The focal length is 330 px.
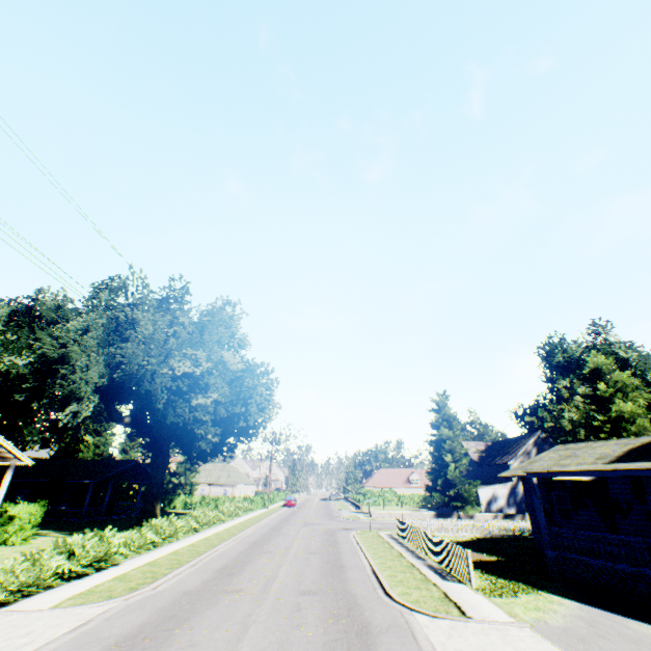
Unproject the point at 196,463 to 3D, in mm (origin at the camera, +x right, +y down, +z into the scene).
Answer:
(-13937, 14958, 35892)

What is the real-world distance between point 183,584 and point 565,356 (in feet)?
192

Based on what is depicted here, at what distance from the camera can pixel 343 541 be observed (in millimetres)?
23812

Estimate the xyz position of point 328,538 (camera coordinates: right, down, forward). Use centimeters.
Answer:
(20, 1605, 2503)

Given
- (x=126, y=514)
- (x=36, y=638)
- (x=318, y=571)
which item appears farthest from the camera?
(x=126, y=514)

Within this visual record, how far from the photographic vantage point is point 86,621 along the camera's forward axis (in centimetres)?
938

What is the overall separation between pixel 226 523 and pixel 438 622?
27412mm

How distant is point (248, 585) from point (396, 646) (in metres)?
7.17

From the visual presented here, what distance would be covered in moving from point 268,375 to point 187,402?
25.7 ft

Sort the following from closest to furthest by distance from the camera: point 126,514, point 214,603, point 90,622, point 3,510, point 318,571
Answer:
1. point 90,622
2. point 214,603
3. point 318,571
4. point 3,510
5. point 126,514

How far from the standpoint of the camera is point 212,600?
1128 cm

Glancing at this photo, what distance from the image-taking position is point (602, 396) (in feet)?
101

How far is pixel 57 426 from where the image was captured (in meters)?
45.4

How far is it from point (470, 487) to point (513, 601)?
1340 inches

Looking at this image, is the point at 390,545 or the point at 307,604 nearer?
the point at 307,604

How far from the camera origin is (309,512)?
157 ft

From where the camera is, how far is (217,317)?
114ft

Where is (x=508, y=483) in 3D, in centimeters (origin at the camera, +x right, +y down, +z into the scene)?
(2502, 2173, 4565)

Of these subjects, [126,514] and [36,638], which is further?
[126,514]

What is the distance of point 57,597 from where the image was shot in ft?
36.2

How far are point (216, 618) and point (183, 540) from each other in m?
15.1

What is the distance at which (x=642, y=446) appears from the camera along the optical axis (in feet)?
62.4

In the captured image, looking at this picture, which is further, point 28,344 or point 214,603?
point 28,344
